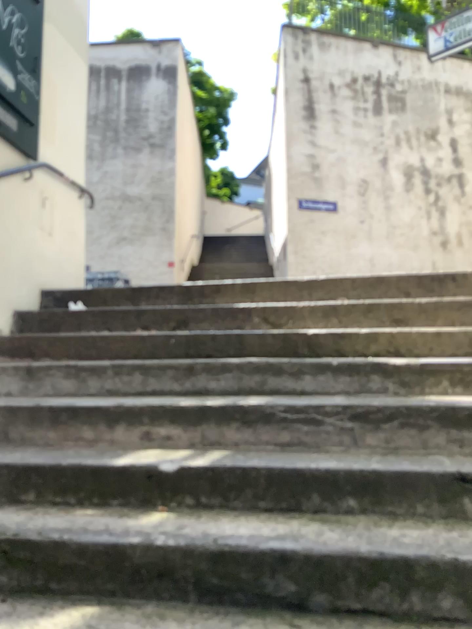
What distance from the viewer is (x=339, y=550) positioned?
4.47ft

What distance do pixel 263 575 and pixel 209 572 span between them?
0.15 meters

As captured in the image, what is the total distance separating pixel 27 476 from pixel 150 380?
694 millimetres

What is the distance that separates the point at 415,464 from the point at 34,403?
61.5 inches

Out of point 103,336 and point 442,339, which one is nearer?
point 442,339

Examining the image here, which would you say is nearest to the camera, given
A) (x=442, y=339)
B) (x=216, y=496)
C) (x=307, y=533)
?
(x=307, y=533)

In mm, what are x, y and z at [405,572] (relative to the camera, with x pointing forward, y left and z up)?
(1314, -431, -665)

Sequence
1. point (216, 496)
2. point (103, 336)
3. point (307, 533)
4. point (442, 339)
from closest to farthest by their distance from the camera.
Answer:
point (307, 533)
point (216, 496)
point (442, 339)
point (103, 336)

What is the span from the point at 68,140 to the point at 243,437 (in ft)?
9.82

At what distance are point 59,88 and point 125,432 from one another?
298 centimetres

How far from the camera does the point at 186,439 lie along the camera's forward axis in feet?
6.55

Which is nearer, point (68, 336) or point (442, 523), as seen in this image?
point (442, 523)

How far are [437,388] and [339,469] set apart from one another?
2.20ft

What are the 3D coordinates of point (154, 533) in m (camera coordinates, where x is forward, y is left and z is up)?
(1.48, 0.24, -0.64)

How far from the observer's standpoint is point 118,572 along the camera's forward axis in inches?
56.6

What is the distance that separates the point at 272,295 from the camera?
3025mm

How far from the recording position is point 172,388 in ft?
7.50

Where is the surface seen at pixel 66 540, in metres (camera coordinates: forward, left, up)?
(1.48, 0.49, -0.65)

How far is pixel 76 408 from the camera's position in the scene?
7.09 feet

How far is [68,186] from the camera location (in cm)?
395

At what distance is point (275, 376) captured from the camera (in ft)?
7.62

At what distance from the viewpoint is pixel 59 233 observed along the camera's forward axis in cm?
381

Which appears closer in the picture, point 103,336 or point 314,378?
point 314,378
